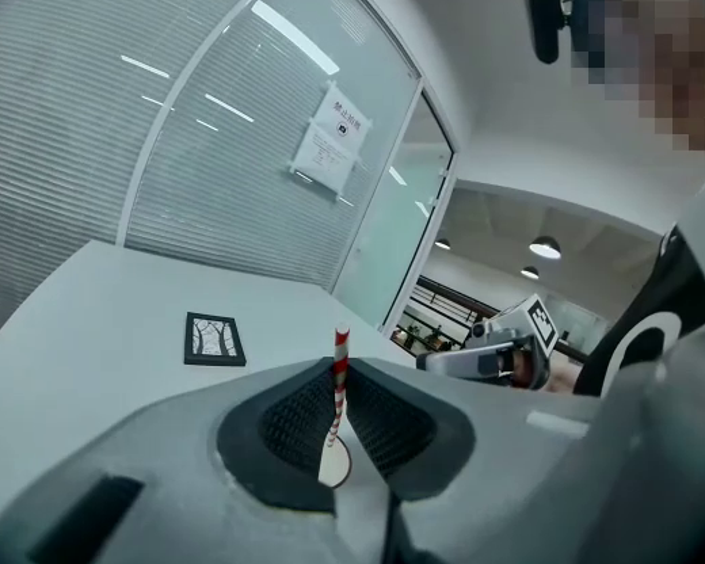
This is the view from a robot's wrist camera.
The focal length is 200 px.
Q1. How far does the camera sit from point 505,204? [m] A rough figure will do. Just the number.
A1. 3.45

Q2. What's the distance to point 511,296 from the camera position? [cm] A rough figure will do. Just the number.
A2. 507

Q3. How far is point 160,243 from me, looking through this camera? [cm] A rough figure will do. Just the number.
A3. 56

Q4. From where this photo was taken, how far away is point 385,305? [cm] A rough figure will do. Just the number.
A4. 205

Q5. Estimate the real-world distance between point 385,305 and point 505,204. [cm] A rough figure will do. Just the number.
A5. 357

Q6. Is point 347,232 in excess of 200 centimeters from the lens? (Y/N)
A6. N

